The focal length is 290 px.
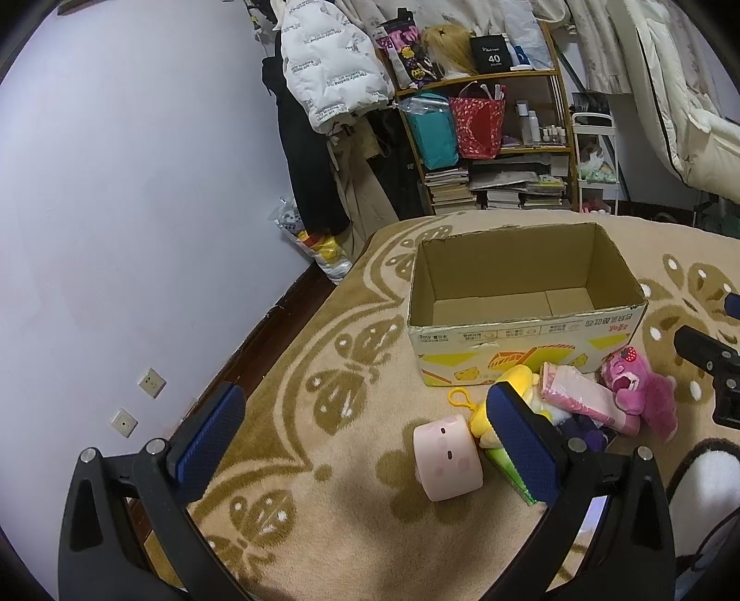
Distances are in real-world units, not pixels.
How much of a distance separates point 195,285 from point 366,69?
1000 millimetres

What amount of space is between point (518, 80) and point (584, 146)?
40.8 centimetres

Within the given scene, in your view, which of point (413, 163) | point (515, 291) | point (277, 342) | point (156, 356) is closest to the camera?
point (515, 291)

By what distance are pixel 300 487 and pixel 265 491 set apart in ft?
0.189

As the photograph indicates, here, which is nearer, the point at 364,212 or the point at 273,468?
the point at 273,468

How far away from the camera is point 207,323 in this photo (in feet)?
3.345

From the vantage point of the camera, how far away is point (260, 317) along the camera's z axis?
1247 mm

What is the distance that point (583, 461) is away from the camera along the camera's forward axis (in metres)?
0.051

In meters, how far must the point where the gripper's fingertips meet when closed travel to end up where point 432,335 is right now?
0.136

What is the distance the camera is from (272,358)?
124.8cm

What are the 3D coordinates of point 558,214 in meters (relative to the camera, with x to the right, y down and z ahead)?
(0.427, -0.193, 0.504)

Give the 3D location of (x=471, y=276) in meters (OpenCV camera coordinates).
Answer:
(0.145, -0.035, 0.370)

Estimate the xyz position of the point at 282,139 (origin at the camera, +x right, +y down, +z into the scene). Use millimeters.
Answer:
(-352, -688, 1033)

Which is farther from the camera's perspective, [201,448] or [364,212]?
[364,212]

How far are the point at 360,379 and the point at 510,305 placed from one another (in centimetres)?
23.3

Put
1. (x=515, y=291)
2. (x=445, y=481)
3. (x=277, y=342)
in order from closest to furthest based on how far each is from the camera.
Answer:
1. (x=445, y=481)
2. (x=515, y=291)
3. (x=277, y=342)

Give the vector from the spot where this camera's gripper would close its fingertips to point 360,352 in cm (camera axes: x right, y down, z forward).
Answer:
(-0.7, 3.9, 28.4)

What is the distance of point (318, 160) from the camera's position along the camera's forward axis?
1.021m

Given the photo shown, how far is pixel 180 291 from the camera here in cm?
91.3

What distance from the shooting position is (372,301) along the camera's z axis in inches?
19.72

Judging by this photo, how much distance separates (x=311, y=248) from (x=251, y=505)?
111.1 cm

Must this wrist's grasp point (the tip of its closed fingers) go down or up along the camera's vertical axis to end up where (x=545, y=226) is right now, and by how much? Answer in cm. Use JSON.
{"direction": "up", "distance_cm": 12.7}

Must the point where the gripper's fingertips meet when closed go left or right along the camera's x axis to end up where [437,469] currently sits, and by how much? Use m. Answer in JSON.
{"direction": "right", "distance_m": 0.060}

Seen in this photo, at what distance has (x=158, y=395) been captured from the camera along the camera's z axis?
0.825m

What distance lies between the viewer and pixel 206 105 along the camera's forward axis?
2.766ft

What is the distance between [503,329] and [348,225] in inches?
42.66

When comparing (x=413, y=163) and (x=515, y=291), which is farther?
(x=413, y=163)
